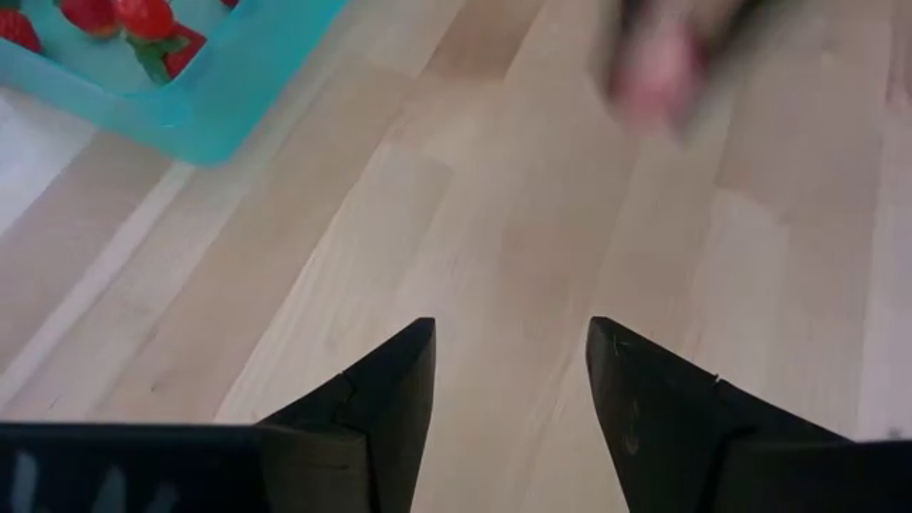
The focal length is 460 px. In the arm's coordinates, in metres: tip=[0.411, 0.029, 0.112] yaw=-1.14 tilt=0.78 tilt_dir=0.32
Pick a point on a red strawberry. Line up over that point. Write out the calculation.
Red strawberry: at (96, 27)
Going straight down, the gripper lands at: (456, 406)
Gap right in the picture ≈ -0.211 m
Gap up in the picture ≈ 0.206 m
Picture right, in the arm's axes = (cos(yaw), sin(yaw)) = (cos(-1.14), sin(-1.14)) = (0.418, -0.909)
Picture up, in the arm's axes = (-sin(yaw), cos(yaw)) = (0.909, 0.418)
Move = gap right × picture right + gap up × picture up = -0.211 × (0.418, -0.909) + 0.206 × (0.909, 0.418) = (0.099, 0.278) m
Goal = tip + move = (0.411, 0.029) + (0.099, 0.278) = (0.510, 0.307) m
Distance to move = √(0.099² + 0.278²) = 0.295 m
Lined up to begin with (within 0.02 m)? 0.295 ≥ 0.02, so no
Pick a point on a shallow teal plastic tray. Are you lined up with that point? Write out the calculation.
Shallow teal plastic tray: at (191, 116)
Going straight down, the gripper lands at: (456, 406)
Gap right in the picture ≈ -0.124 m
Gap up in the picture ≈ 0.118 m
Picture right, in the arm's axes = (cos(yaw), sin(yaw)) = (cos(-1.14), sin(-1.14)) = (0.418, -0.909)
Picture up, in the arm's axes = (-sin(yaw), cos(yaw)) = (0.909, 0.418)
Move = gap right × picture right + gap up × picture up = -0.124 × (0.418, -0.909) + 0.118 × (0.909, 0.418) = (0.055, 0.162) m
Goal = tip + move = (0.411, 0.029) + (0.055, 0.162) = (0.466, 0.191) m
Distance to move = √(0.055² + 0.162²) = 0.171 m
Lined up (within 0.02 m)? 0.171 ≥ 0.02, so no
